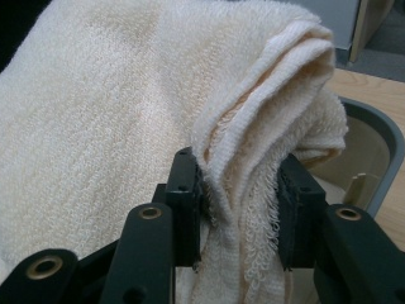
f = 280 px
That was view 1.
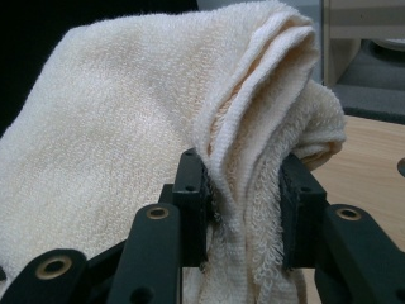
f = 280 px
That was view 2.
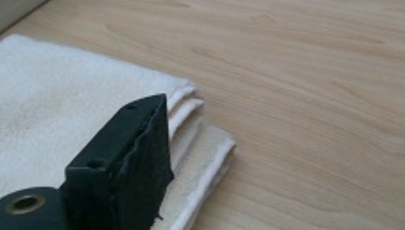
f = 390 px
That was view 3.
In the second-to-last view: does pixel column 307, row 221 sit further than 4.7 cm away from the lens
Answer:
Yep
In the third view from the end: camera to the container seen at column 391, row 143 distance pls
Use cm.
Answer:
15.8
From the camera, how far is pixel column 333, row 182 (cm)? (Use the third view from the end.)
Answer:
23.3
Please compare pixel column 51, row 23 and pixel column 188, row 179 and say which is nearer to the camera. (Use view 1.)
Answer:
pixel column 188, row 179
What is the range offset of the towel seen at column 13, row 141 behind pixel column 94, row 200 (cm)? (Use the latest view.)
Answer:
14.3
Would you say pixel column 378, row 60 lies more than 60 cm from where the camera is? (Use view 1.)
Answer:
Yep
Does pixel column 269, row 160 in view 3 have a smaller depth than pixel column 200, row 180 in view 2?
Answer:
Nope
